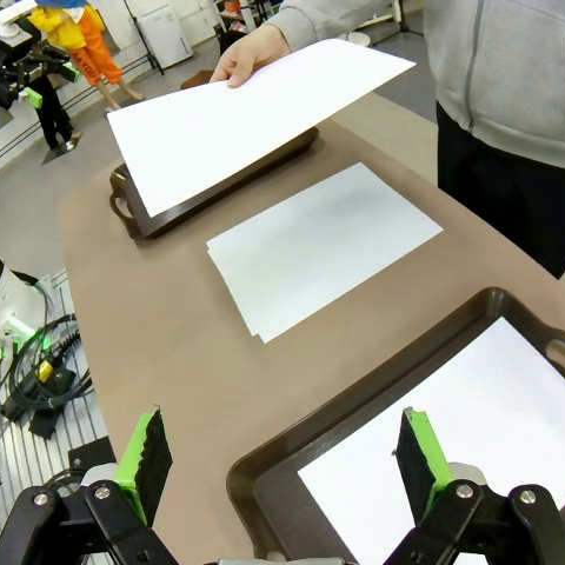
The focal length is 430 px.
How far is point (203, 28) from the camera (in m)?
3.79
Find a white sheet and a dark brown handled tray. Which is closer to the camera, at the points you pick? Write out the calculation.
White sheet: at (300, 253), depth ≈ 61.3 cm
Dark brown handled tray: at (283, 518), depth ≈ 40.1 cm
Depths: 40.1 < 61.3
Closer: dark brown handled tray
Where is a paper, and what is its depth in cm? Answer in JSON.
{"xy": [507, 417], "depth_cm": 39.6}
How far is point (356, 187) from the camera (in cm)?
66.3
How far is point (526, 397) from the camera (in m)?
0.40
